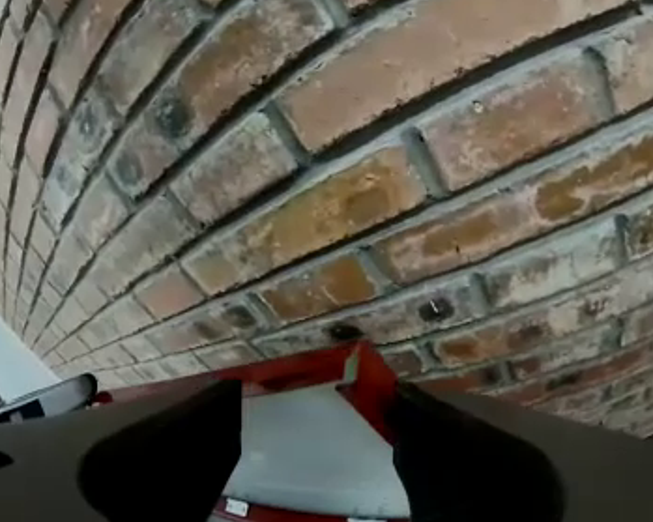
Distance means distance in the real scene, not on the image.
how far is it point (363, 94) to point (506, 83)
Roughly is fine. The distance of point (363, 94) from point (506, 83) is about 8cm.
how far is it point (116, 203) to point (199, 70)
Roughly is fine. The distance of point (116, 203) from point (199, 70) is about 16cm.
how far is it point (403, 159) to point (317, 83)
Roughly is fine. The distance of point (403, 159) from point (317, 83) is about 7cm.
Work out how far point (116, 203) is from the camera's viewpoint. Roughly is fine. In this image, the depth of point (116, 203) is roughly 24cm.
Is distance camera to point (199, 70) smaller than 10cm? Nope
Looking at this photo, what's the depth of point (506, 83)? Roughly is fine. The z-distance from the camera to point (506, 83) is 12cm.
